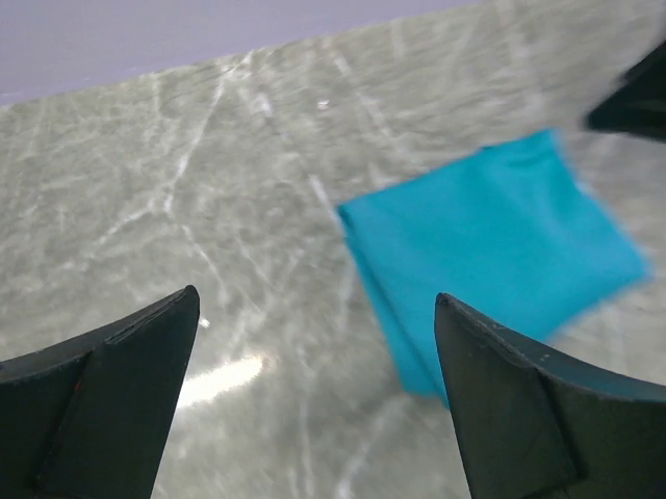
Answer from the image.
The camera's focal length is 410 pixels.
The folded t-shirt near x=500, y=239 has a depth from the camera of 37 cm.
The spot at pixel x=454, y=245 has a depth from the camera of 37 cm.
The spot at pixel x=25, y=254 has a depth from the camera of 36 cm.
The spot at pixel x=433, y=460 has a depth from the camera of 34 cm.
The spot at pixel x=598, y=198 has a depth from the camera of 43 cm.
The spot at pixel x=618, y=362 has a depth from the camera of 38 cm.
